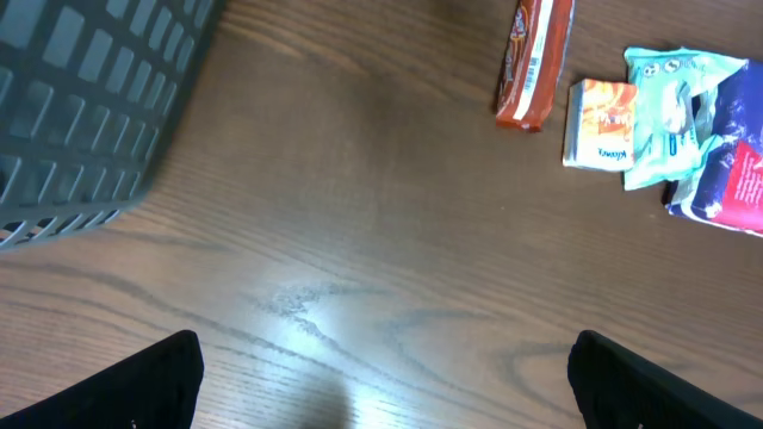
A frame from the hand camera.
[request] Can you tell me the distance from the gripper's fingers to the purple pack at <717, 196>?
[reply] approx. 343 mm
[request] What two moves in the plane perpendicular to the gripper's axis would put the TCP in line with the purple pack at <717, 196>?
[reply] right by 265 mm; down by 48 mm
